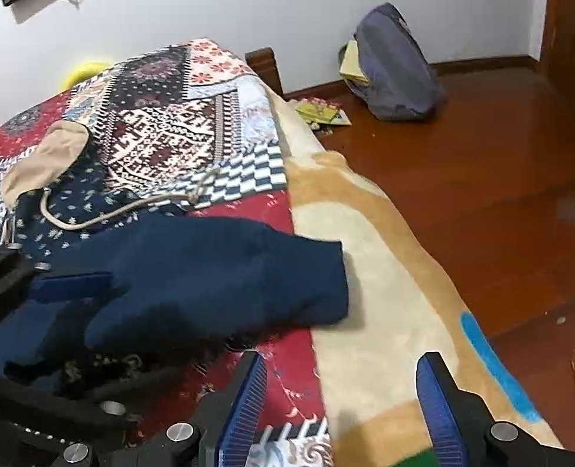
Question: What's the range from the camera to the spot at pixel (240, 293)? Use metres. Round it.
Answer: approximately 0.21 m

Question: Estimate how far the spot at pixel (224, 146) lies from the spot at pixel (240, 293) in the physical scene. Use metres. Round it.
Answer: approximately 0.28 m

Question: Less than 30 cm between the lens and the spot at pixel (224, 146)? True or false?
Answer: false

